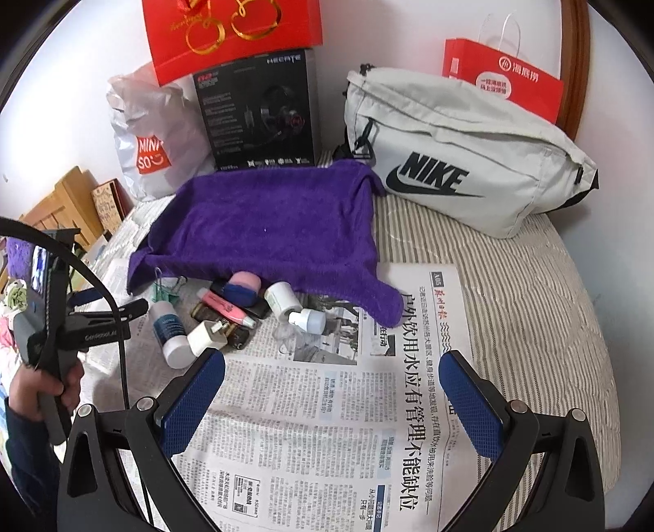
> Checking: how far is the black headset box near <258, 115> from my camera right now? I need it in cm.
roughly 36.5 centimeters
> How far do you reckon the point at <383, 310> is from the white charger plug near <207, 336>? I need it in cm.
roughly 17.0 centimeters
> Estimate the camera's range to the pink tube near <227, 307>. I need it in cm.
roughly 25.5 centimeters
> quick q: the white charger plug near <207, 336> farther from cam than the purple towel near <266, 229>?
no
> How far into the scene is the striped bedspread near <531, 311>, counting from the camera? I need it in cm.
roughly 23.9 centimeters
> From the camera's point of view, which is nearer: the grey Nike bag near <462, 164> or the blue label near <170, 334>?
the blue label
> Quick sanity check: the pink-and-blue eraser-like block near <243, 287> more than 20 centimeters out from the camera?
yes
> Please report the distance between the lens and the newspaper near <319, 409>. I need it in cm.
roughly 19.4 centimeters
